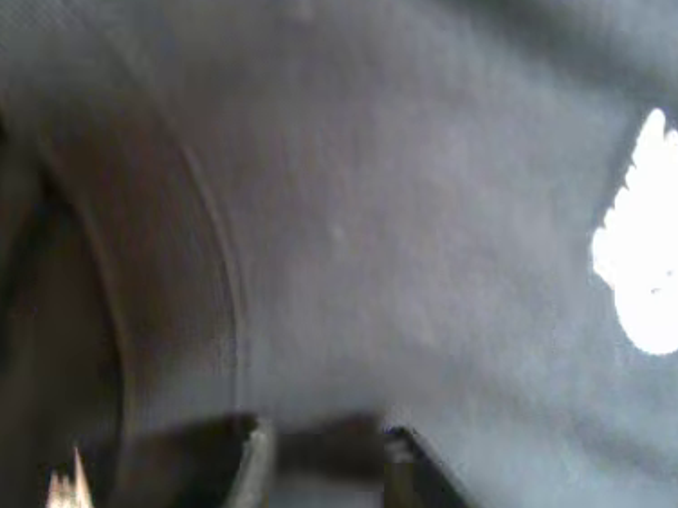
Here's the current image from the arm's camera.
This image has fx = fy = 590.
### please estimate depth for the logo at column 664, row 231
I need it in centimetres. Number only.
11.5

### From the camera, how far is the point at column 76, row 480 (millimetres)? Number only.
98

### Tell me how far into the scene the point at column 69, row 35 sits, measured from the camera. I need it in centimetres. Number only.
8.8

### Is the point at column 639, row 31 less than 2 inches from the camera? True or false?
False.

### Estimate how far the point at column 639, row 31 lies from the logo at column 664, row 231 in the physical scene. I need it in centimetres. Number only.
3.8

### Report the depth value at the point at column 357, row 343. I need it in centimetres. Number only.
10.5

